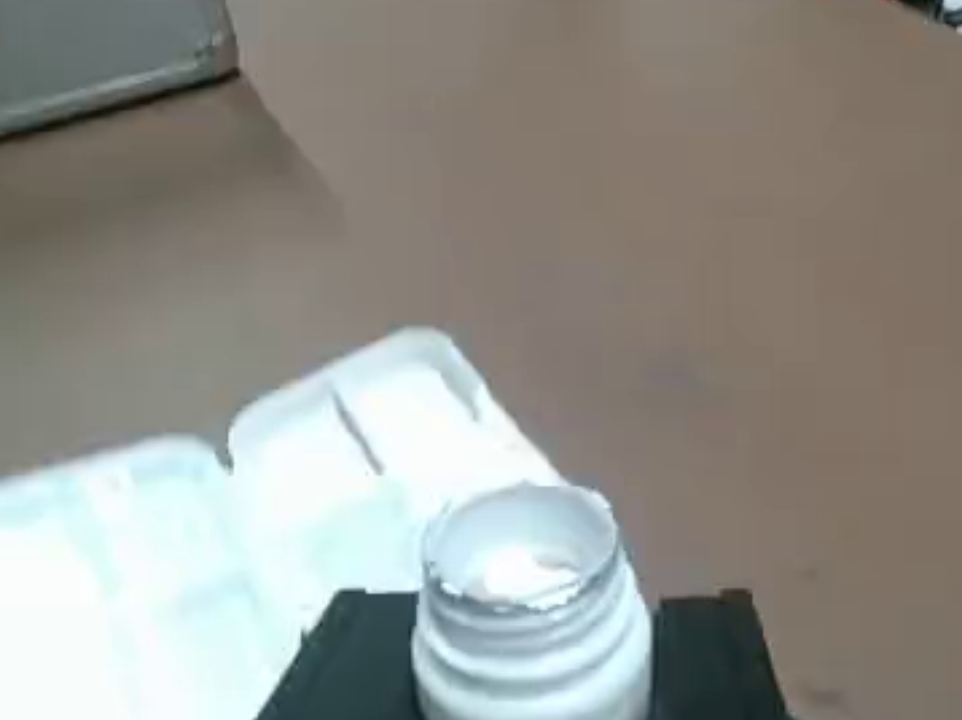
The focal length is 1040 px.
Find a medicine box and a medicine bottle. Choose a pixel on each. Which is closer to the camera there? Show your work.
Medicine box: pixel (200, 530), depth ≈ 28.8 cm
Medicine bottle: pixel (522, 638), depth ≈ 11.6 cm
Comparison: 11.6 < 28.8
Answer: medicine bottle
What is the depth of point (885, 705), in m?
0.26
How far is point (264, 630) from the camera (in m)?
0.26
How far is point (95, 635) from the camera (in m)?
0.26
